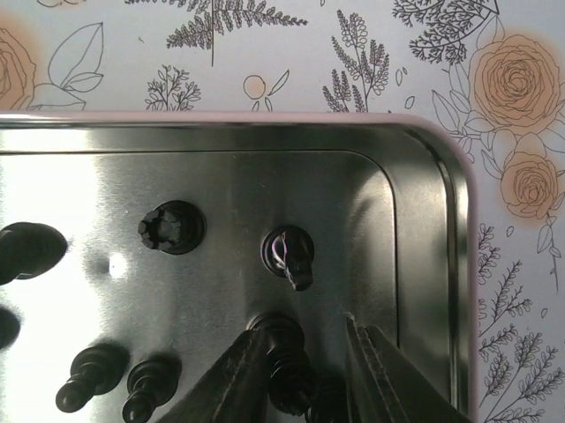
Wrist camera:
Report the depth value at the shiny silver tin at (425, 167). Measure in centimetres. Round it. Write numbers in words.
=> Thirteen centimetres.
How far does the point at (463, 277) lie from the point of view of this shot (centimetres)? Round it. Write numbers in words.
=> Fourteen centimetres.
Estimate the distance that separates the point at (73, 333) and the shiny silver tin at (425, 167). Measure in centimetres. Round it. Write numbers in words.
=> Thirteen centimetres.
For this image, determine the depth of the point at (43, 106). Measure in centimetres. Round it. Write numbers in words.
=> Thirteen centimetres.
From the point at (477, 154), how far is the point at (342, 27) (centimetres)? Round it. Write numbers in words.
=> Seven centimetres.
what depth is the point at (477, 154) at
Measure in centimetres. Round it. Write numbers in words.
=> Fourteen centimetres.
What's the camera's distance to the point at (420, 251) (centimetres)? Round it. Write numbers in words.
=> Fourteen centimetres.
